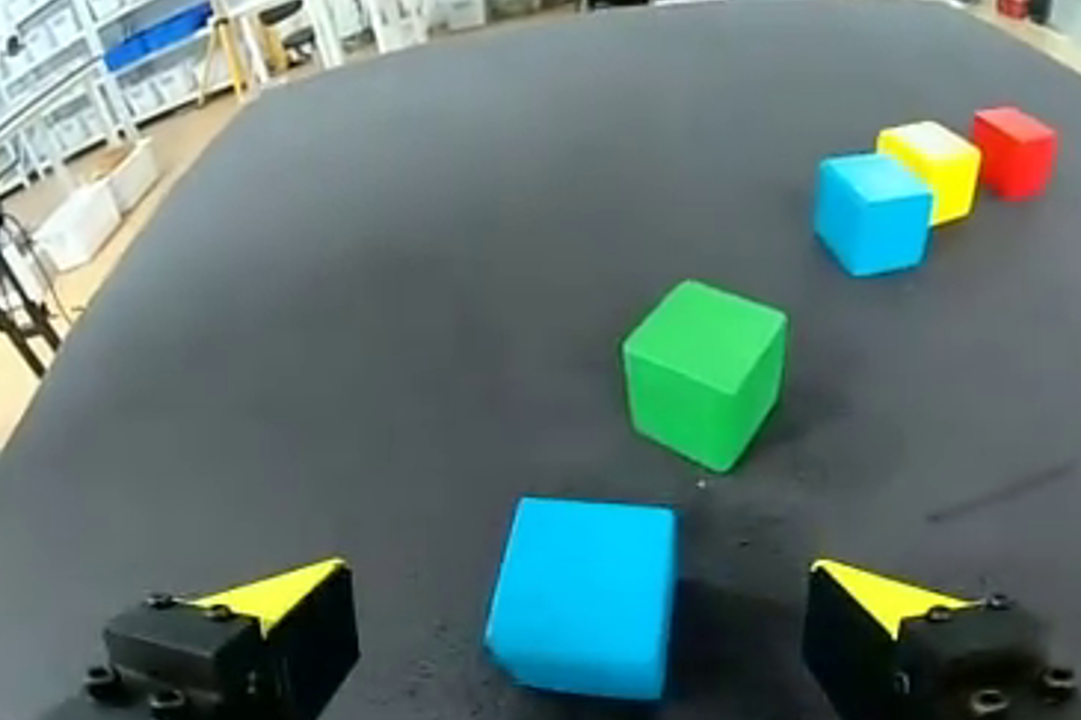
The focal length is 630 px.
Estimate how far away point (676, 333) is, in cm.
14.6
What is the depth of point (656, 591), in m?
0.100
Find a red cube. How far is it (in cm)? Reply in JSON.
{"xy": [1014, 152], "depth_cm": 21.2}
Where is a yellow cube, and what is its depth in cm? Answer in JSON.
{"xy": [931, 167], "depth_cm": 20.0}
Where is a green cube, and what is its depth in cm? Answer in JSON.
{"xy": [703, 371], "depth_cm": 13.7}
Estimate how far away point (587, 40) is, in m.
0.415
